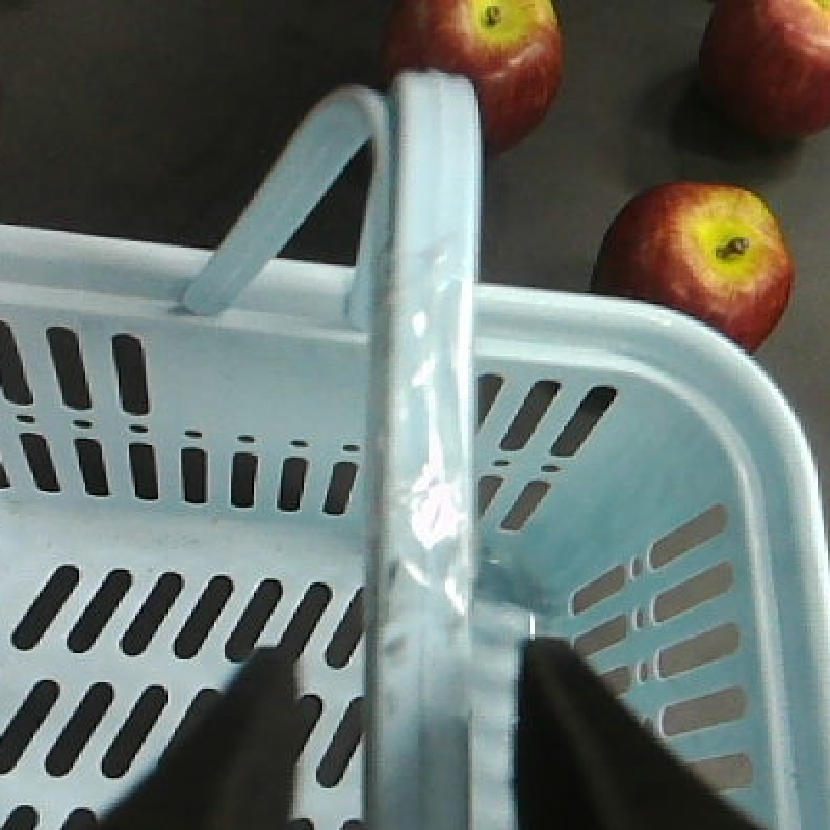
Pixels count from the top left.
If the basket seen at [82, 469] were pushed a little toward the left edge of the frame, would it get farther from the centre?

yes

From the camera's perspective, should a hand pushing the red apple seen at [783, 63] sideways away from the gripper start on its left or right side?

left

